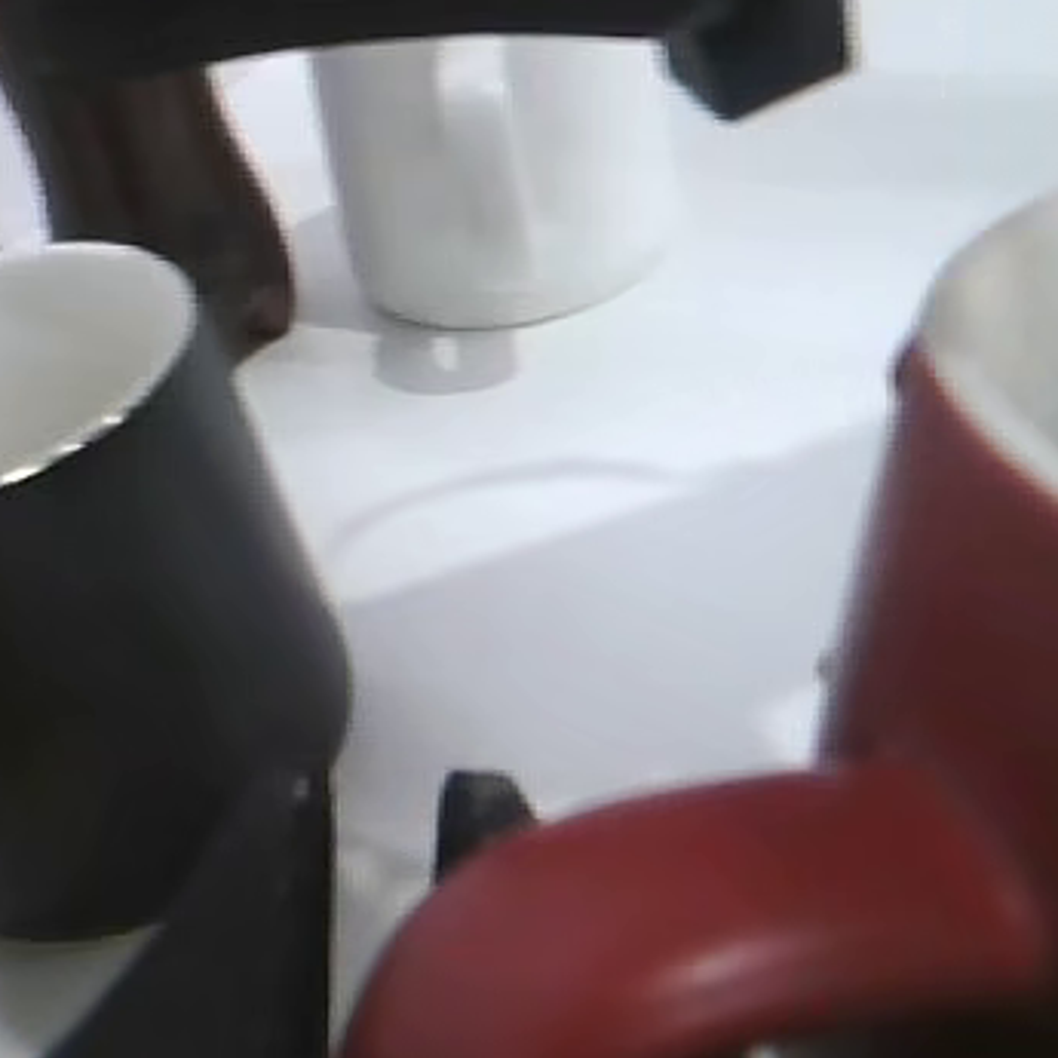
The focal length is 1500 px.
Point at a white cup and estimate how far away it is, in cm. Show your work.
Pixel: (507, 170)
Edge pixels: (342, 194), (675, 167)
Apparent span = sqrt((675 - 342)^2 + (194 - 167)^2) = 334 px
Real span ≈ 7.7 cm
Depth = focal length * real span / apparent span = 1500 * 7.7 / 334 = 34.6 cm
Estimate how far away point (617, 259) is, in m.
0.346
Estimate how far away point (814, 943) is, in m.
0.069
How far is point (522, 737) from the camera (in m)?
0.250
